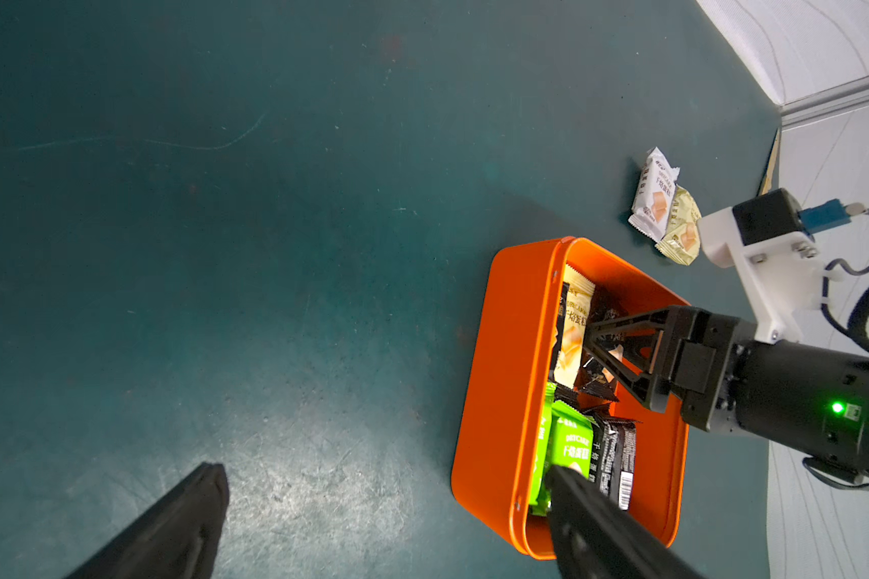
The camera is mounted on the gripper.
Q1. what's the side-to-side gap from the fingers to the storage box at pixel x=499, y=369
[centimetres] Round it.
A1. 7cm to the right, roughly.

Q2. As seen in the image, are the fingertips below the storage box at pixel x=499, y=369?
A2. Yes.

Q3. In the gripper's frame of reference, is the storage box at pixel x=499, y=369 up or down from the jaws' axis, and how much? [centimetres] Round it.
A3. Shift 5cm down.

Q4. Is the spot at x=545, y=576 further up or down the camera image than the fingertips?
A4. The spot at x=545, y=576 is further down in the camera image.

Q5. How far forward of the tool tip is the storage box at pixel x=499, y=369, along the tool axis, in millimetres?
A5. 112mm forward.

